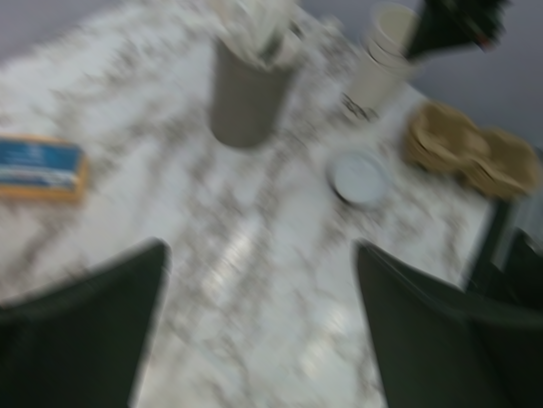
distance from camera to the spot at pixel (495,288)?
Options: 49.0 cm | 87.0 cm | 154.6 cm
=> 49.0 cm
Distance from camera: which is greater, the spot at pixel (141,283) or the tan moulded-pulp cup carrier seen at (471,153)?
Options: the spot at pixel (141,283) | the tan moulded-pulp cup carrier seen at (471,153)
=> the tan moulded-pulp cup carrier seen at (471,153)
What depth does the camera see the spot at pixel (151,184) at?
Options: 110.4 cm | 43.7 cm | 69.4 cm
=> 43.7 cm
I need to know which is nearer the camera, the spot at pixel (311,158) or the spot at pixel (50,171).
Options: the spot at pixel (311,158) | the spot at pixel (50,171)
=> the spot at pixel (50,171)
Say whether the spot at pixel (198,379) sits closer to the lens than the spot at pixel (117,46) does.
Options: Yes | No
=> Yes
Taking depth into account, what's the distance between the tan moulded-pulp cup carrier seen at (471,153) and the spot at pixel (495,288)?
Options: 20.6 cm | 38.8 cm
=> 20.6 cm
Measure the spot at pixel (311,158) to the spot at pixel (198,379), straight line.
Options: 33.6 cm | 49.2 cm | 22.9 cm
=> 33.6 cm
